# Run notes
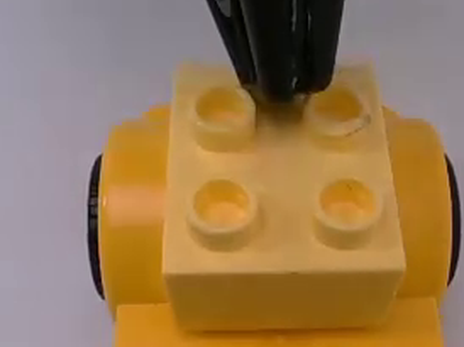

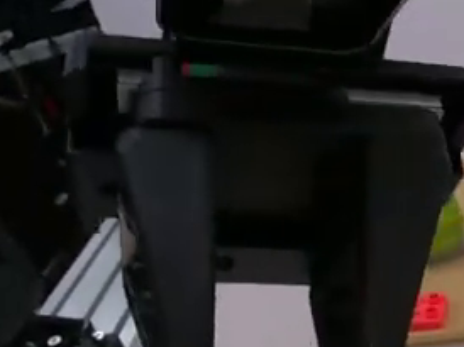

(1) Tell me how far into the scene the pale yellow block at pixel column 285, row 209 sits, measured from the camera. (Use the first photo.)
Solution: 0.089 metres
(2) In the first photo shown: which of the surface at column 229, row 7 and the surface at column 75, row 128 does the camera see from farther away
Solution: The surface at column 75, row 128
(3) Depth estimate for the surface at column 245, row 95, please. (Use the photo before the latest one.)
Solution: 0.097 metres
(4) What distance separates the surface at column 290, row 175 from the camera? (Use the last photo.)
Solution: 0.156 metres
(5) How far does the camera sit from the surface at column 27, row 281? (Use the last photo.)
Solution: 0.409 metres
